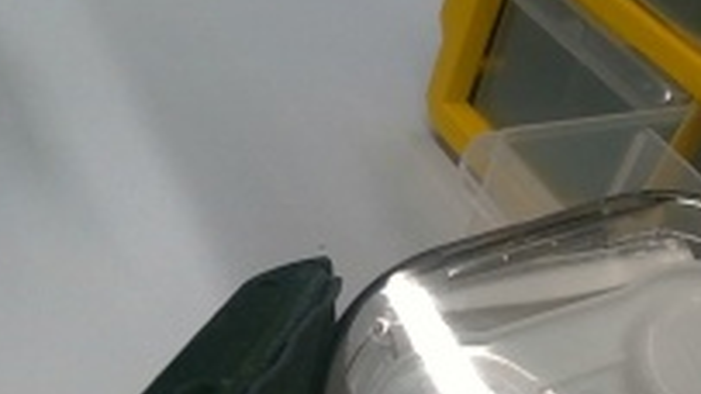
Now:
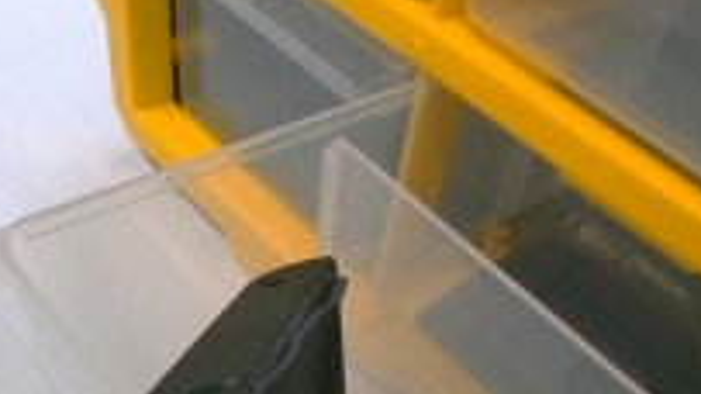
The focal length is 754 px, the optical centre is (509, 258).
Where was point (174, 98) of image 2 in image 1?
[469, 99]
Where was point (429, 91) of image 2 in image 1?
[697, 113]
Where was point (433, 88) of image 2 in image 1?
[700, 111]
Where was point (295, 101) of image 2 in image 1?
[581, 111]
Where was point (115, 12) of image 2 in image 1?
[454, 32]
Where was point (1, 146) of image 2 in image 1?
[343, 111]
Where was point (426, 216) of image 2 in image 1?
[699, 185]
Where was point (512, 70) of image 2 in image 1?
out of view
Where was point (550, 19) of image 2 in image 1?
out of view
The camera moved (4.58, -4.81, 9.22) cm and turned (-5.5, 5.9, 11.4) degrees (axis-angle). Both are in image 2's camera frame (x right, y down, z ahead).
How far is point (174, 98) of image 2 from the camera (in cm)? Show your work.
Match in image 1: (469, 99)
Lens distortion: small
Corrected for the turn = (469, 99) rotated by (5.5, -5.9, -11.4) degrees = (350, 39)
Parallax in x = 350 − 174 = 176 px
Pixels from centre = 350 − 509 = -159 px
Depth = (focal length × move right − pixels from centre × move ahead) / parallax = (754 × 4.58 − (-159) × 9.22) / 176 = (3453.32 − (-1465.98)) / 176 = 4919.3 / 176 = 28.0 cm
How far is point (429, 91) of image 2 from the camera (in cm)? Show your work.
Match in image 1: (697, 113)
Lens distortion: small
Corrected for the turn = (697, 113) rotated by (5.5, -5.9, -11.4) degrees = (581, 13)
Parallax in x = 581 − 429 = 152 px
Pixels from centre = 581 − 509 = 72 px
Depth = (focal length × move right − pixels from centre × move ahead) / parallax = (754 × 4.58 − 72 × 9.22) / 152 = (3453.32 − 663.84) / 152 = 2789.48 / 152 = 18.4 cm
